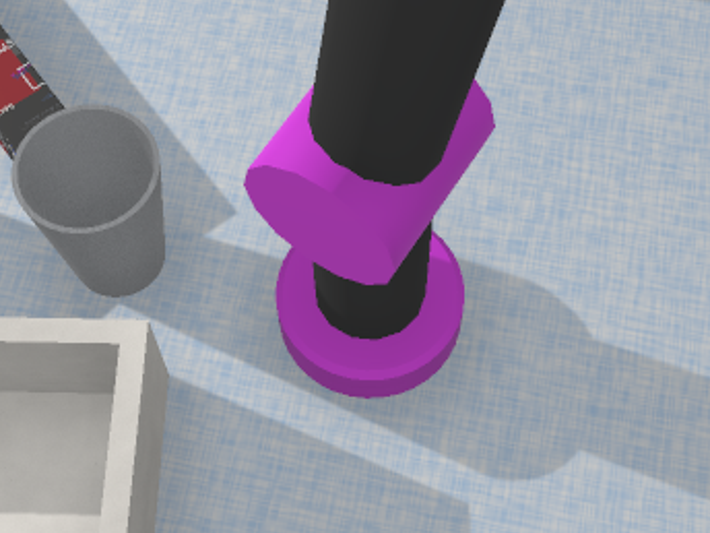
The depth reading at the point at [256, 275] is 73.9 centimetres.
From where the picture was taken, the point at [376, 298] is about 63.6 centimetres away.
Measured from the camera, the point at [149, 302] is 73.2 centimetres away.
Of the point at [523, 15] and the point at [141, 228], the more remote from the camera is the point at [523, 15].
